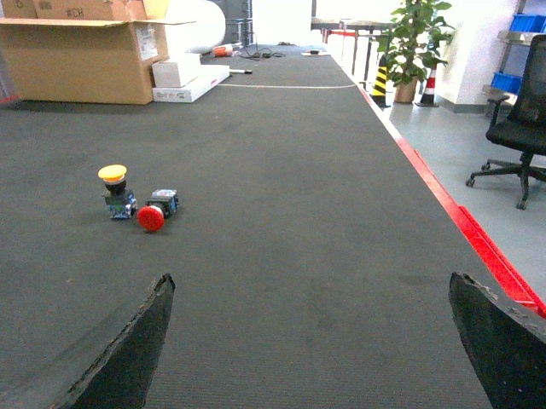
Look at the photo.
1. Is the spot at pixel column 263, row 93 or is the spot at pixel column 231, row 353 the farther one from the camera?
spot at pixel column 263, row 93
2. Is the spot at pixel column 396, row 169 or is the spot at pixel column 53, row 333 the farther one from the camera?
spot at pixel column 396, row 169
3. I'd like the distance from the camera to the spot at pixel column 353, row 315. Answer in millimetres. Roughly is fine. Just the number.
375
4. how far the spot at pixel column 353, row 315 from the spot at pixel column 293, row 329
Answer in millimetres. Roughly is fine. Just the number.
69
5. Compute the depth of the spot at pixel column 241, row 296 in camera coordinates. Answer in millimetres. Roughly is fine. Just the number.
398
